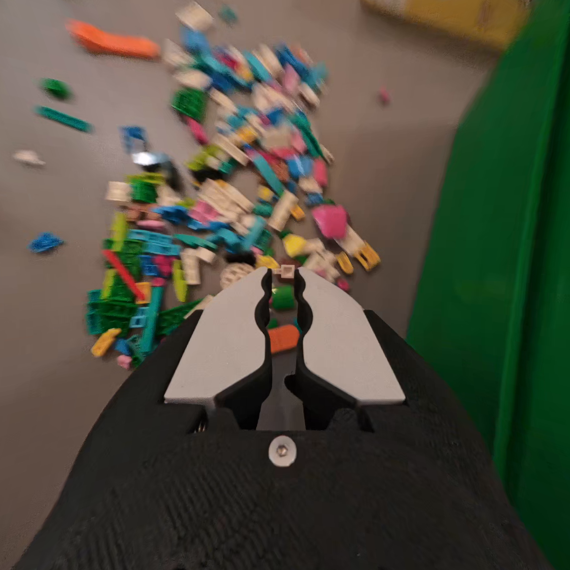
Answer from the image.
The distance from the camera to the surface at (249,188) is 20.3cm.
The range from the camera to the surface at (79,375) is 17.0cm.
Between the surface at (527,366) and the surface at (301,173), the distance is 18.1cm.
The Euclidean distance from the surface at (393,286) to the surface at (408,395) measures 13.7cm.
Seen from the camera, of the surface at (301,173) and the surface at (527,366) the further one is the surface at (301,173).
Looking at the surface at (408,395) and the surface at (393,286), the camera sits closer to the surface at (408,395).
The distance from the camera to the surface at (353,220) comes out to 19.9cm.
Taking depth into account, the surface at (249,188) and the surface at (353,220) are 9.2cm apart.
